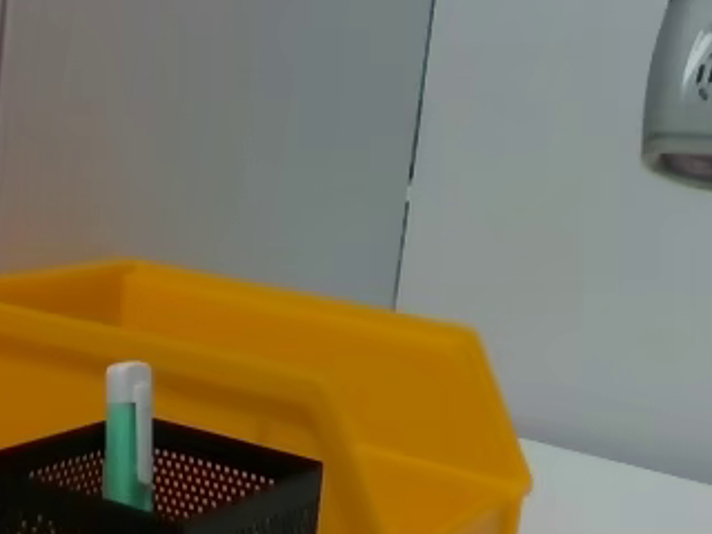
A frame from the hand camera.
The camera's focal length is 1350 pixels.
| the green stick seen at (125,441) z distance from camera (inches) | 16 |
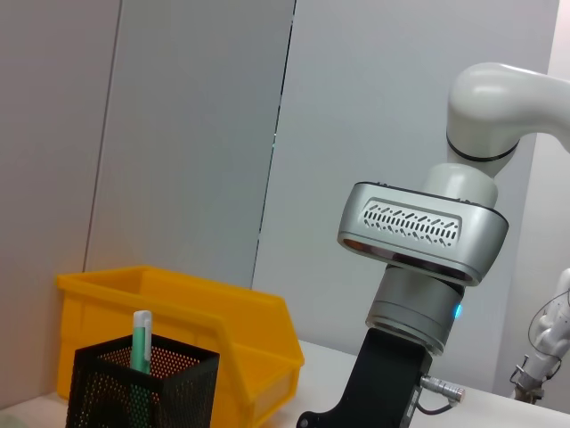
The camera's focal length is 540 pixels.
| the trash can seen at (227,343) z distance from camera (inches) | 18 |
